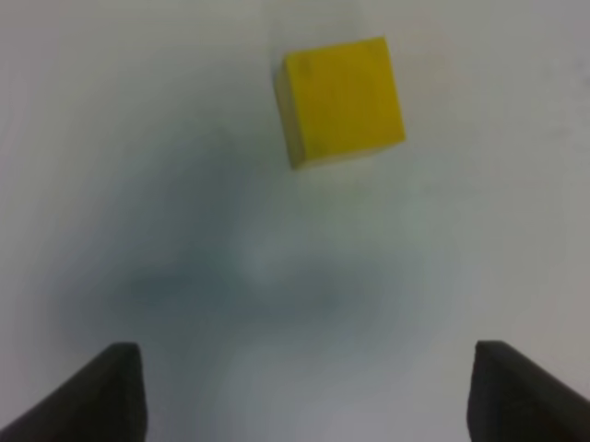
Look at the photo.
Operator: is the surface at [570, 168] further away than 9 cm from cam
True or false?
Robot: True.
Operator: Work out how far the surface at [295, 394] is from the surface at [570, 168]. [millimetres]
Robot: approx 137 mm
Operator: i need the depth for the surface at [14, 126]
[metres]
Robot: The camera is 0.194 m from the surface at [14, 126].
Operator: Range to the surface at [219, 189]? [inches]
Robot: Around 7.9 in.
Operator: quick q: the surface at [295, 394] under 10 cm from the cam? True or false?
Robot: False.
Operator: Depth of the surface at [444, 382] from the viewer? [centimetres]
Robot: Close to 20.8 cm.
